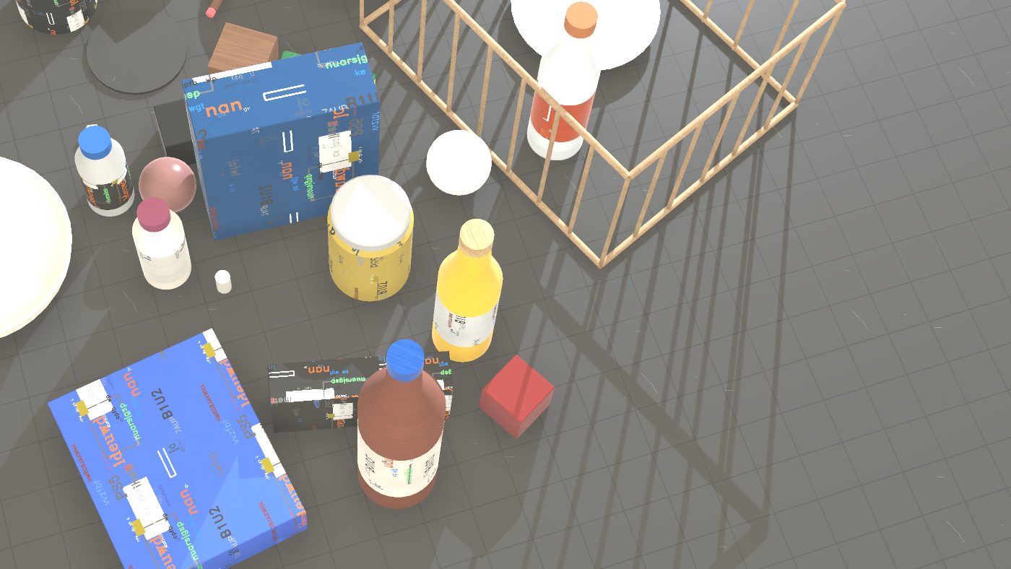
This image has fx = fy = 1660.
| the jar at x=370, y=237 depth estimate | 1.55 m. |
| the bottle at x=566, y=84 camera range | 1.61 m. |
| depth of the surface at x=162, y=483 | 1.51 m. |
